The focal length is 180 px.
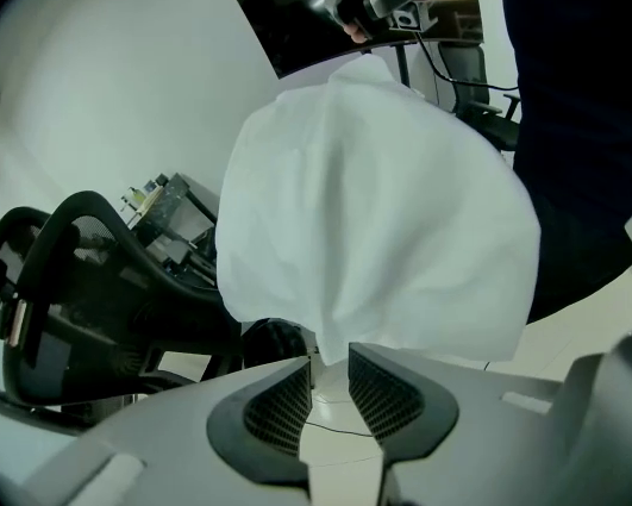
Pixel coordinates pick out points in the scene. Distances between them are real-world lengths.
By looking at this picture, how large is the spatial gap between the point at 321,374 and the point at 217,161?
4.861ft

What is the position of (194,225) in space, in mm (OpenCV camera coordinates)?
(-1043, -241, 1391)

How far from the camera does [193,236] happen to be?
1.46 meters

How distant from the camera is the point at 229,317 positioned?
58.0 cm

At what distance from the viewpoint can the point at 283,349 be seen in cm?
73.8

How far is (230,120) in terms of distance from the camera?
3.083ft

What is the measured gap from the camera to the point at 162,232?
2.781 feet

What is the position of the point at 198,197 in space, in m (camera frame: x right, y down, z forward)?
(-0.922, -0.441, 1.252)

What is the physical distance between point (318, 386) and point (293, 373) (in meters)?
0.93

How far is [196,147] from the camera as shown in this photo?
993 millimetres

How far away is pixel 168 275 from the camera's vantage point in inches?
16.15

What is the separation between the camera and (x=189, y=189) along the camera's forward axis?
3.896ft

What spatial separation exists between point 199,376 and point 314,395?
1.916 ft

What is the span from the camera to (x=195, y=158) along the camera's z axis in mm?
1048

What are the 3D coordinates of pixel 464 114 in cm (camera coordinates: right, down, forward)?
(102.3, -99.4, 84.4)
